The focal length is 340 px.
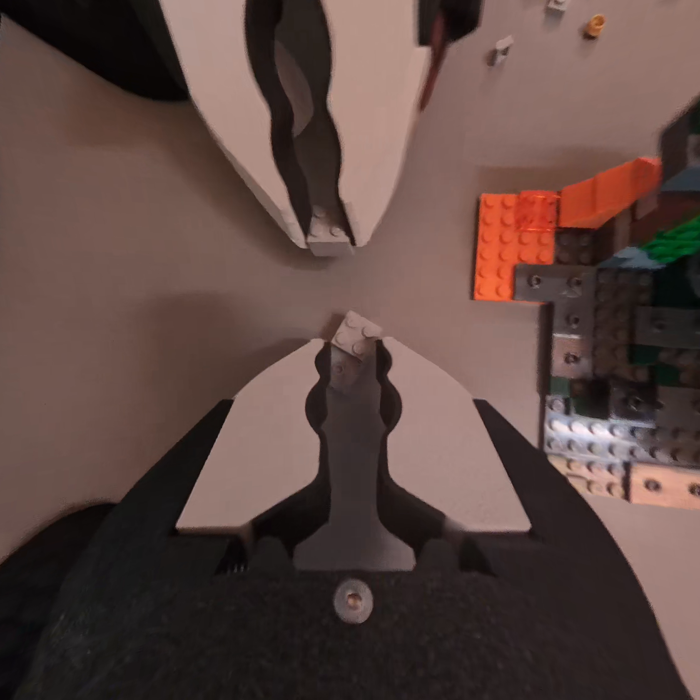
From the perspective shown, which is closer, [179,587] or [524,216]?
[179,587]

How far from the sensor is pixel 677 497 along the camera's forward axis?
129 millimetres

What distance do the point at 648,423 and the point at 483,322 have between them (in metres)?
0.070

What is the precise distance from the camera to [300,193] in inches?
4.74

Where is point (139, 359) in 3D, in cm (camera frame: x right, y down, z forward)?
(-10.7, 0.5, 17.3)

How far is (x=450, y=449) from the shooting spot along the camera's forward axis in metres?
0.078

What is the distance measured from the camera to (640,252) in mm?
127

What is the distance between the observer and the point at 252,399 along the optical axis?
0.094 meters

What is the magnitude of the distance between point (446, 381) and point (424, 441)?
27mm

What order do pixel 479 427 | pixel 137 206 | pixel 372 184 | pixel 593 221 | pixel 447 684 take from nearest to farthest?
pixel 447 684
pixel 479 427
pixel 372 184
pixel 593 221
pixel 137 206

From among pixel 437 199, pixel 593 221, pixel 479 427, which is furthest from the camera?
pixel 437 199

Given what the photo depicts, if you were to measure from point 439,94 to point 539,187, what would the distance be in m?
0.065

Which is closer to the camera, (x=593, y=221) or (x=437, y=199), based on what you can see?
(x=593, y=221)

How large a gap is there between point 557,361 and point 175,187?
0.203 m

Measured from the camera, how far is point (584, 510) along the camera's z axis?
0.210 feet

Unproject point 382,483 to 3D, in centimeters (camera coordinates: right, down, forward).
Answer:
(0.7, 2.9, 7.2)

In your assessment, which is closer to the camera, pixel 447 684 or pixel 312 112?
pixel 447 684

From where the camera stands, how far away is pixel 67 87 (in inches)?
7.62

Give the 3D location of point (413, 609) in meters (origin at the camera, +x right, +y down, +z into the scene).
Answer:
(0.009, 0.038, 0.047)

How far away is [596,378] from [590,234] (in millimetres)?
62

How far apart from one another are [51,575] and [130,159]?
0.206 m

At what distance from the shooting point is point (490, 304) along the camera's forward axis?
0.502ft

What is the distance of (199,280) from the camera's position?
173 millimetres
